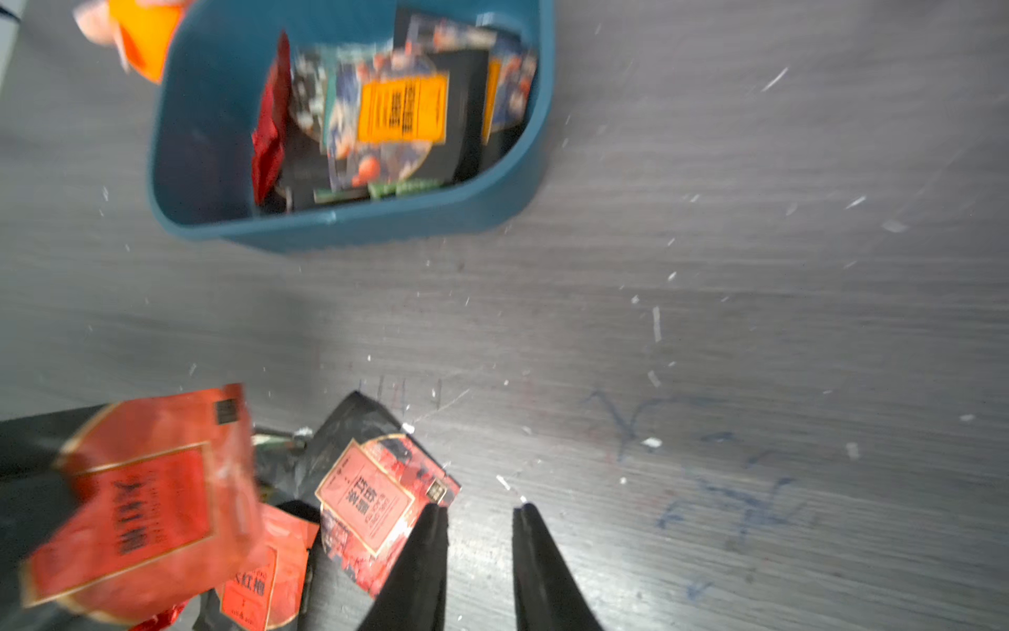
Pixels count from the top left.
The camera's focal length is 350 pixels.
need width of the orange label at (366,498)
Options: 5.1 cm | 2.8 cm
5.1 cm
What's the distance to the red sachet at (271,130) from the camera position?
Options: 35.1 cm | 57.5 cm | 21.4 cm
21.4 cm
